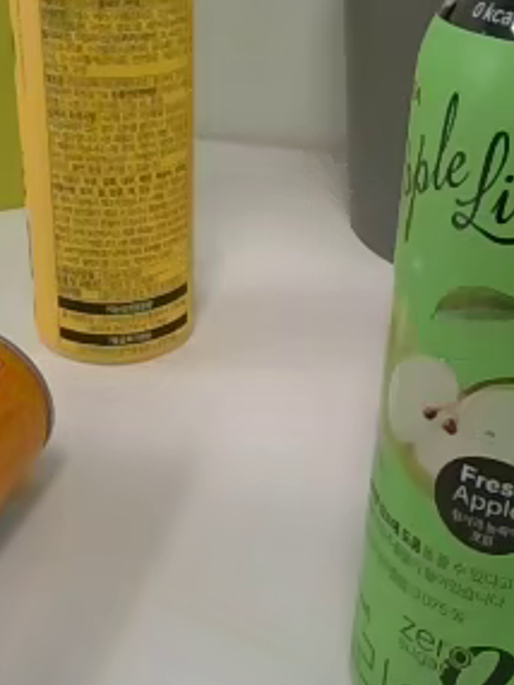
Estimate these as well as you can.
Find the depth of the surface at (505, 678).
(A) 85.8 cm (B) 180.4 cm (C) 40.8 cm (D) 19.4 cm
D
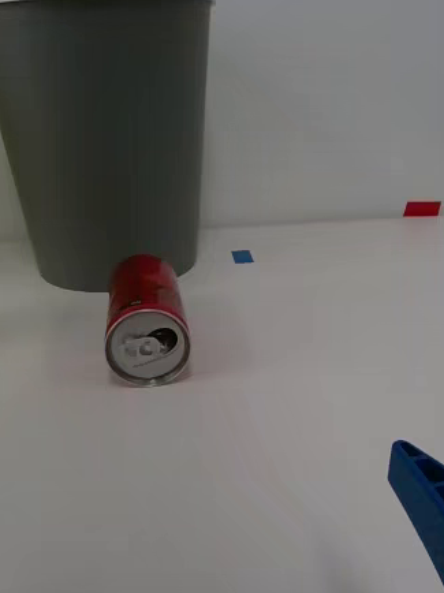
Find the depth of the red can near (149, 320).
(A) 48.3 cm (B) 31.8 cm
B
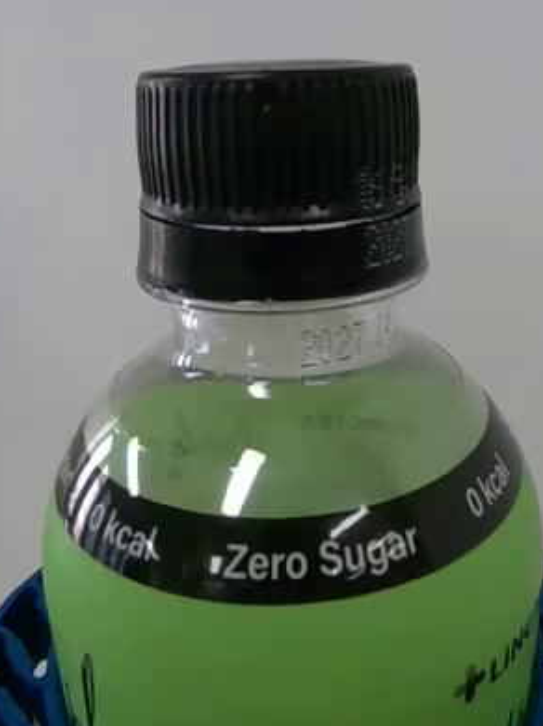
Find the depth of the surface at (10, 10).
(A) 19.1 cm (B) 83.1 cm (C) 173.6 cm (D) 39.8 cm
D
